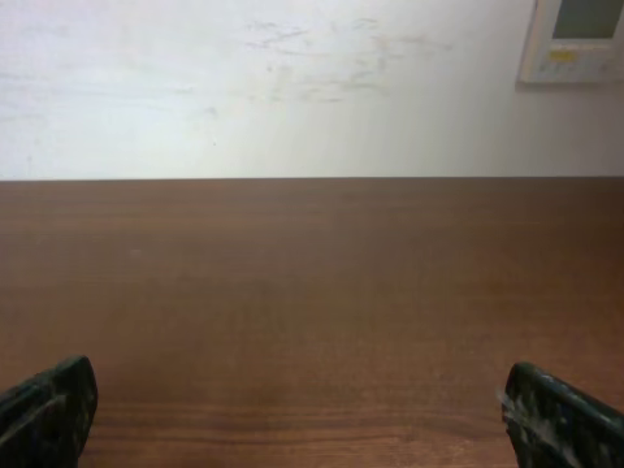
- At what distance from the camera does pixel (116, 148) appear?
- 59.0 centimetres.
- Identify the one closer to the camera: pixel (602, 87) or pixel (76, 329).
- Pixel (76, 329).
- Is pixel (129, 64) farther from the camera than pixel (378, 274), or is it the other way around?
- Pixel (129, 64).
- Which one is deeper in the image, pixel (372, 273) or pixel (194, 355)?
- Pixel (372, 273).
